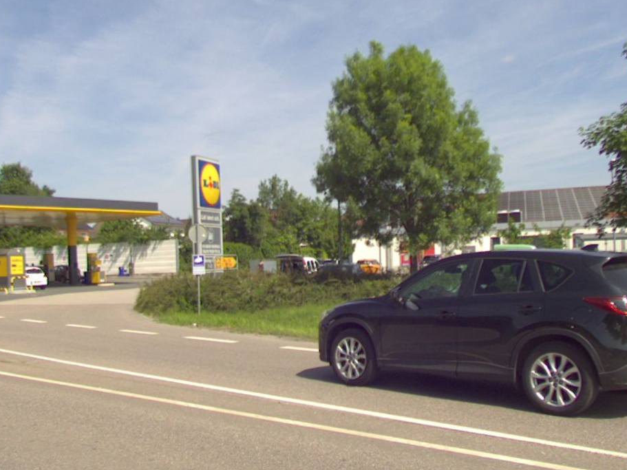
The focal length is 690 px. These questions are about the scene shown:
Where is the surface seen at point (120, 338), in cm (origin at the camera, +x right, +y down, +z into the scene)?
(-458, 237, 1595)

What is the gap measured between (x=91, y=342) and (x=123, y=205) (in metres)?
35.9

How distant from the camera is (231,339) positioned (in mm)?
15431

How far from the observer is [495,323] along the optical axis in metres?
7.34

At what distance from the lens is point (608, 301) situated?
656cm

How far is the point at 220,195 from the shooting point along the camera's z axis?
29.9 m

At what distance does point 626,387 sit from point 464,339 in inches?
63.7

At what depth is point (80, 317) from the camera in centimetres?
2339

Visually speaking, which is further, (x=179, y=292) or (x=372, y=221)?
(x=179, y=292)

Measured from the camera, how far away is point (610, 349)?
670 centimetres

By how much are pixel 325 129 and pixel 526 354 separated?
1460 cm

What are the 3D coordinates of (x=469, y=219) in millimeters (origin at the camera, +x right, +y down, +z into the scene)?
(4546, -410, 20491)

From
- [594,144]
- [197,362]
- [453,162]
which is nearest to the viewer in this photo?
[197,362]

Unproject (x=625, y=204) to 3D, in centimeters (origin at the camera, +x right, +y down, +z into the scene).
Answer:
(911, -85, 2063)

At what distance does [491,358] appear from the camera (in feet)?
24.3

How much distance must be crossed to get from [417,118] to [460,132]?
2.30 metres

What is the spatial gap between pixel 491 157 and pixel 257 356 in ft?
37.9

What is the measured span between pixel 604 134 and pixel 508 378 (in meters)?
16.7

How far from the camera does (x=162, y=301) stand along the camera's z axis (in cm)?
2383

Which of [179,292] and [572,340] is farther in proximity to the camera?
[179,292]

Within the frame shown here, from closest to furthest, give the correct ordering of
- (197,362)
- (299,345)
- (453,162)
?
1. (197,362)
2. (299,345)
3. (453,162)

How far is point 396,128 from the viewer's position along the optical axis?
19.8 metres

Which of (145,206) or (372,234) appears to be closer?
(372,234)
